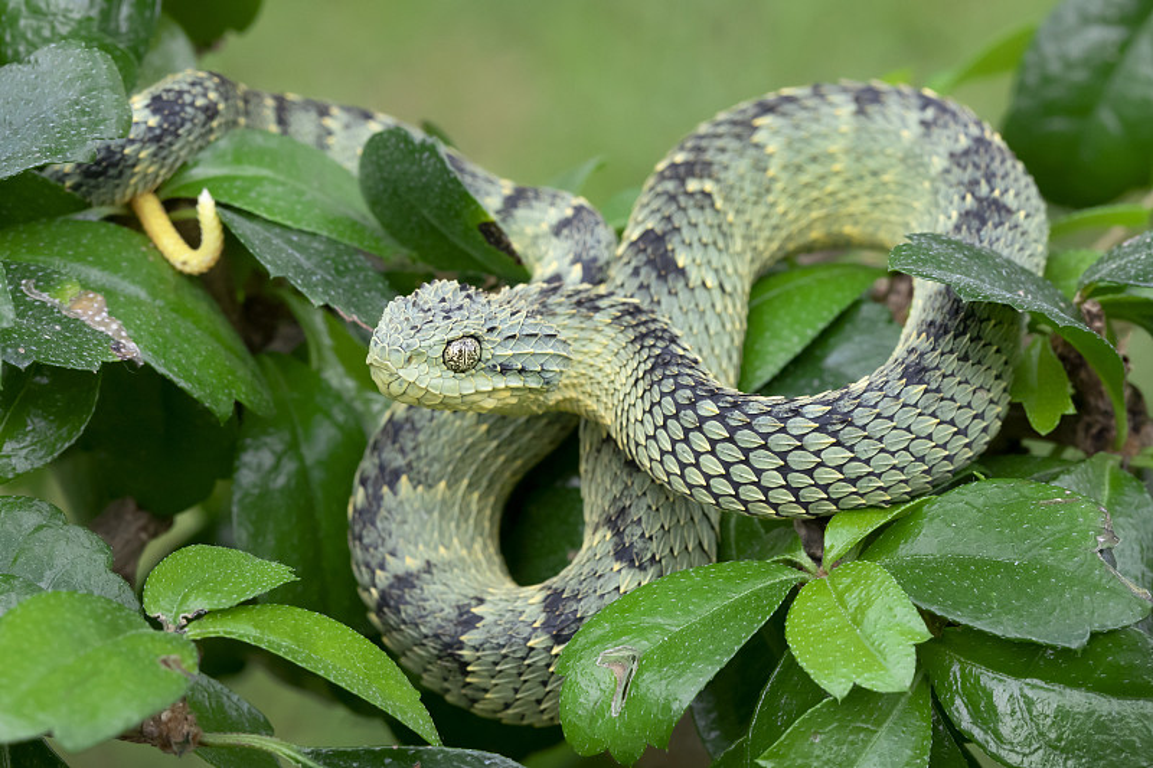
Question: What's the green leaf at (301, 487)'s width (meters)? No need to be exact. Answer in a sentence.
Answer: It measures about 0.02m.

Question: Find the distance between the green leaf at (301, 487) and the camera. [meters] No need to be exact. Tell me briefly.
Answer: 0.24m or so.

